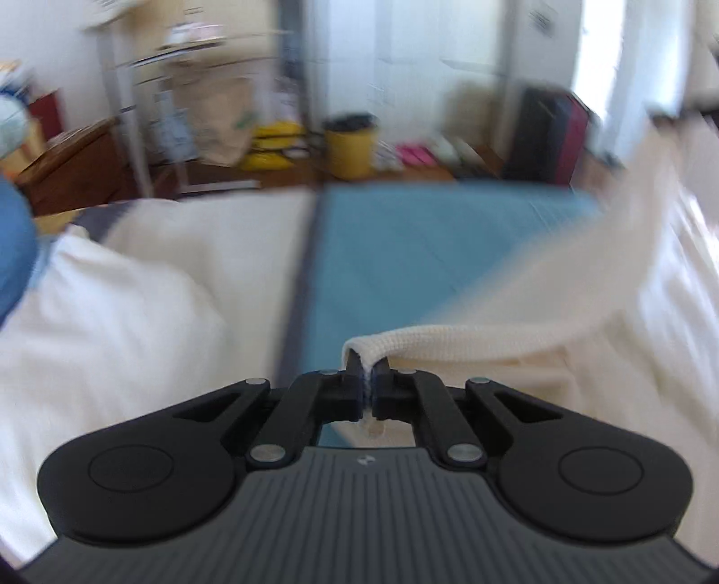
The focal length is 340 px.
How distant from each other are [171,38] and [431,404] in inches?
45.36

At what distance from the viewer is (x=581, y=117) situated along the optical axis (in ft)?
2.943

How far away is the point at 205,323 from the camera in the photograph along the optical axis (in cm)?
26.0

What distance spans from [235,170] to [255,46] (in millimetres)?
628

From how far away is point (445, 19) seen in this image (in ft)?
4.029

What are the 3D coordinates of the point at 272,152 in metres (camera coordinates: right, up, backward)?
(-0.424, 0.599, -1.432)

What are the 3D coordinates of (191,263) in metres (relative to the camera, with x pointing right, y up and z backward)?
(-0.205, 0.021, -0.360)

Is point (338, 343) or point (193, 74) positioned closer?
point (338, 343)

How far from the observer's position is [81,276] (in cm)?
24.4

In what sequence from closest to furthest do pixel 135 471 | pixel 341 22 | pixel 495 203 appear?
pixel 135 471 < pixel 495 203 < pixel 341 22

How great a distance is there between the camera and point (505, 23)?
1.269 m

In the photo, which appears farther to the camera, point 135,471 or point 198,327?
point 198,327

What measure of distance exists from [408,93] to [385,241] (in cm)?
140.6

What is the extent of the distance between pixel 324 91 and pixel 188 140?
662 millimetres

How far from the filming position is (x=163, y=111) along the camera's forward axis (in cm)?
101.9

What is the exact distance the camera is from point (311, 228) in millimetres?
424

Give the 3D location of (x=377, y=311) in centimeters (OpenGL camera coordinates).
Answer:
(1.3, -3.0, -32.7)

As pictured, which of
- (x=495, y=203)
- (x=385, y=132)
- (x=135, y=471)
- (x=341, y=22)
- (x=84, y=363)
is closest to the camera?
(x=135, y=471)

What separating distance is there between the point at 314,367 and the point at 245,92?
4.315 feet

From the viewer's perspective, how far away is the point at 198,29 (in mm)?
749

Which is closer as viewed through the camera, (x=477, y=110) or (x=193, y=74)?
(x=193, y=74)

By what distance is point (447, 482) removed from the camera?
0.176 ft

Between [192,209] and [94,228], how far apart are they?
0.179 m
